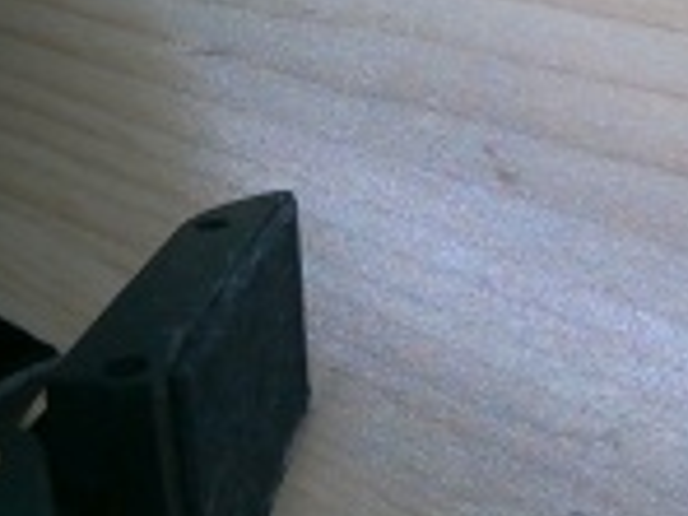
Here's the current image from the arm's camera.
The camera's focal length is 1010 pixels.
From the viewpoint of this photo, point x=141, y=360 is 0.07 meters away.
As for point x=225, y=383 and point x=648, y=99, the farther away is point x=648, y=99.
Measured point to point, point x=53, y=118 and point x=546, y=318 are 0.07 meters apart.
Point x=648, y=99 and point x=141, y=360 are 0.08 meters apart.
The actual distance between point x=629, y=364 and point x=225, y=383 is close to 0.05 meters.
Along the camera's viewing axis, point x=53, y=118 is 0.14 meters out.
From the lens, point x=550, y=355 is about 0.11 meters away.
